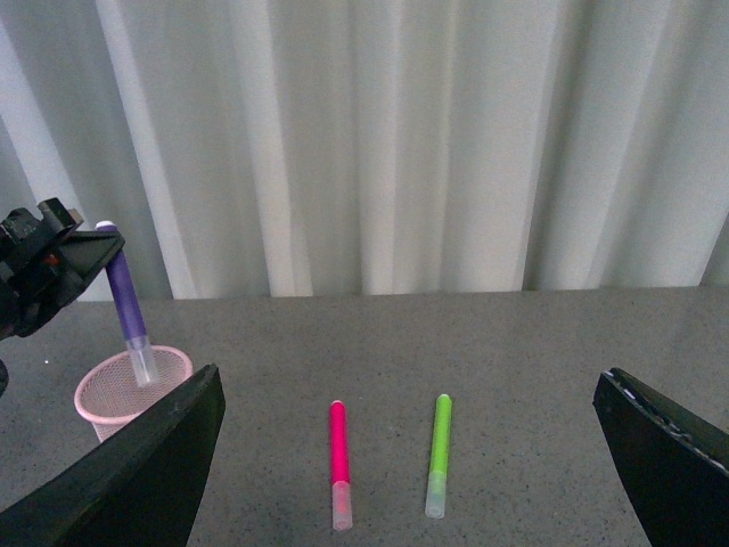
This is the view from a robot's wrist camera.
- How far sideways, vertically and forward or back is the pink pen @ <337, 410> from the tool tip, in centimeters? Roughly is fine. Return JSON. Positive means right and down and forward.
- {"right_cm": -4, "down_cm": 28, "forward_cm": 26}
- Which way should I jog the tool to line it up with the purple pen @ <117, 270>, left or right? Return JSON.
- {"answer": "left"}
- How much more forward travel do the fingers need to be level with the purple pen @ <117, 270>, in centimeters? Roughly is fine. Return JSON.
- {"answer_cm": 22}
